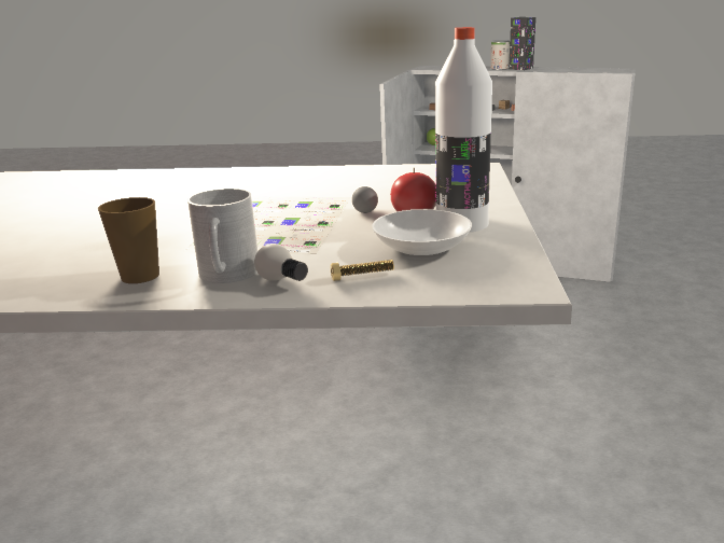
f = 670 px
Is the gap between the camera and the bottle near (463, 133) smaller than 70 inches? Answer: yep
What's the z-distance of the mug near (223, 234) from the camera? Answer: approx. 35.9 inches
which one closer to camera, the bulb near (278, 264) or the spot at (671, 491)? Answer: the bulb near (278, 264)
